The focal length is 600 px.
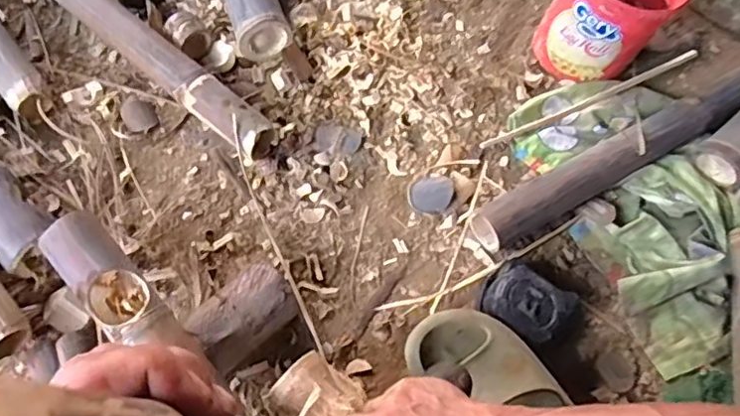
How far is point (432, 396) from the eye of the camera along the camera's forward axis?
0.51 meters

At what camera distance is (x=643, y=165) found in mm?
736

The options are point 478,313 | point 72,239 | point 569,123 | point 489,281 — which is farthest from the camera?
point 569,123

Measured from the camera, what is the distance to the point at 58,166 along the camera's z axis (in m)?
0.72

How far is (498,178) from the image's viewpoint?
2.560ft

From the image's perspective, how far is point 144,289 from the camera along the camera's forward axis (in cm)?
59.0

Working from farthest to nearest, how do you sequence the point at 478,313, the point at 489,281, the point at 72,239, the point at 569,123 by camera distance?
the point at 569,123, the point at 489,281, the point at 478,313, the point at 72,239

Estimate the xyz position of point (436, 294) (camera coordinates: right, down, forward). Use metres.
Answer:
(0.074, 0.097, 0.711)

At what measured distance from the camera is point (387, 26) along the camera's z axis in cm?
85.9

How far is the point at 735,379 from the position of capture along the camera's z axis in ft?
2.22

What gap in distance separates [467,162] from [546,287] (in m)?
0.18

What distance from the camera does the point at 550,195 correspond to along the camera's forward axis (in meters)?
0.72

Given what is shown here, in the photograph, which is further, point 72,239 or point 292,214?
point 292,214

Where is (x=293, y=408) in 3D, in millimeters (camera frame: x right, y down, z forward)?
(-74, 188, 582)

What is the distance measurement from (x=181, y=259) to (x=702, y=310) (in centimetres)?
58.5

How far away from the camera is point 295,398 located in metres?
0.58

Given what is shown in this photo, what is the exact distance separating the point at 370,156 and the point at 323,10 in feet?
0.82

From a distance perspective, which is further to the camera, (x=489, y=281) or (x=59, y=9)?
(x=59, y=9)

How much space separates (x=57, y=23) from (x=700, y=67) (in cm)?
93.1

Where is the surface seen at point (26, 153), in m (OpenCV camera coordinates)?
(-0.429, -0.068, 0.719)

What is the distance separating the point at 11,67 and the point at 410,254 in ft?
1.82

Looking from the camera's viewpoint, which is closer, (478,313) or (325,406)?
(325,406)

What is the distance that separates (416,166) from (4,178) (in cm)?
48.8
